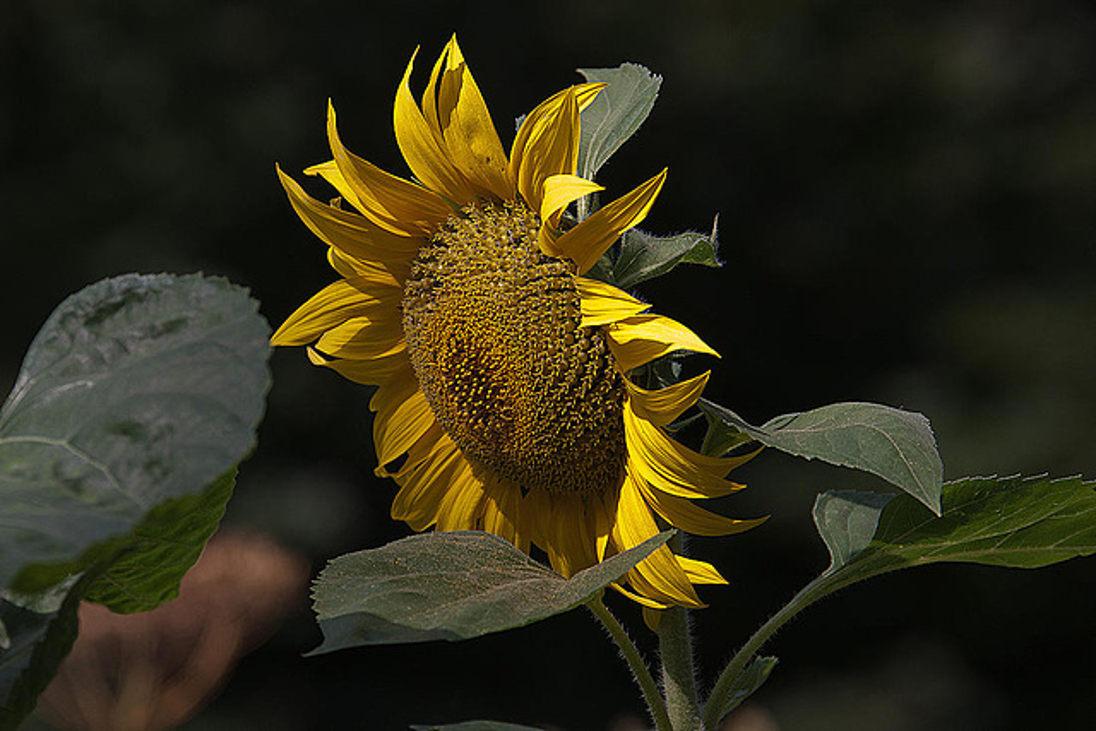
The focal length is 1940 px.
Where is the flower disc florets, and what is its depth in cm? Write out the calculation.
Location: (512, 356)
Opposite edges: (447, 223), (584, 493)
Apparent span = √((584 - 447)² + (493 - 223)²) = 303 px
Physical span ≈ 13.0 cm
Distance = focal length · physical span / apparent span = 1940 · 13.0 / 303 = 83.2 cm
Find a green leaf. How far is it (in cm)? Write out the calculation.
Location: (449, 589)
Opposite edges: (315, 603), (668, 538)
Apparent span = √((668 - 315)² + (603 - 538)²) = 359 px
Physical span ≈ 12.7 cm
Distance = focal length · physical span / apparent span = 1940 · 12.7 / 359 = 68.6 cm
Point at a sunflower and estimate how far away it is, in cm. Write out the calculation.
Location: (509, 341)
Opposite edges: (329, 110), (658, 608)
Apparent span = √((658 - 329)² + (608 - 110)²) = 597 px
Physical span ≈ 25.7 cm
Distance = focal length · physical span / apparent span = 1940 · 25.7 / 597 = 83.5 cm
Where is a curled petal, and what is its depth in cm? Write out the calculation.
Location: (425, 146)
Opposite edges: (398, 89), (459, 204)
Apparent span = √((459 - 398)² + (204 - 89)²) = 130 px
Physical span ≈ 5.6 cm
Distance = focal length · physical span / apparent span = 1940 · 5.6 / 130 = 83.6 cm
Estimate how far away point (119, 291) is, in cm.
61.7
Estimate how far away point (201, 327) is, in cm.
59.5
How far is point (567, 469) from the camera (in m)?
0.835
